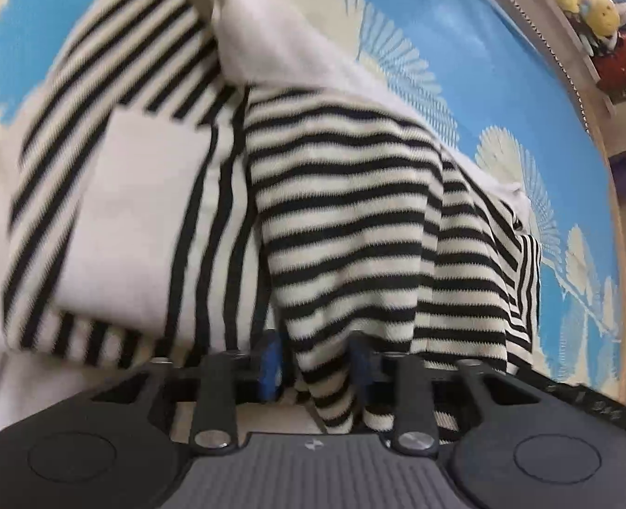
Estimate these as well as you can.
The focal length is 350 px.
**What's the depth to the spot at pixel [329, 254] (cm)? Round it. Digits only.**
15

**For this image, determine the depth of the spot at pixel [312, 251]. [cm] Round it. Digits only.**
15

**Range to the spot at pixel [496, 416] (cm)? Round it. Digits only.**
6

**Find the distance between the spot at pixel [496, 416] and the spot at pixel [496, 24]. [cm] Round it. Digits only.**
79

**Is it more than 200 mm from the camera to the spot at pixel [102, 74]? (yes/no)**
No.

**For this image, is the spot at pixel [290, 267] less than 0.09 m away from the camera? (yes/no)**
No.

